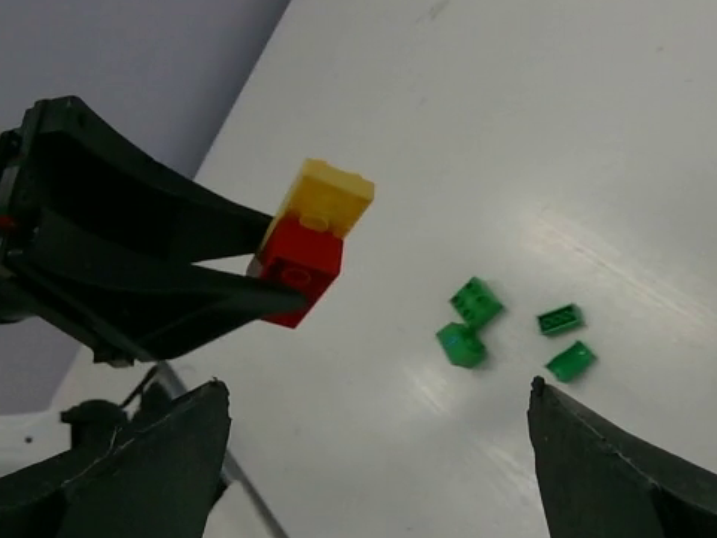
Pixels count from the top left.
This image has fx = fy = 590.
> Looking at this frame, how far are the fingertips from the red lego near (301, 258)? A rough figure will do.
The red lego near (301, 258) is located 13 cm from the end effector's fingertips.
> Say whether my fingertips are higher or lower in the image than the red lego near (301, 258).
The fingertips are lower in the image.
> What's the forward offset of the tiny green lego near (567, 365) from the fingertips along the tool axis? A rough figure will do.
For the fingertips to be even with the tiny green lego near (567, 365), the arm must advance 18 cm.
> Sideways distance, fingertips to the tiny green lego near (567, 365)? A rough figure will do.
The side offset from the fingertips to the tiny green lego near (567, 365) works out to 13 cm to the right.
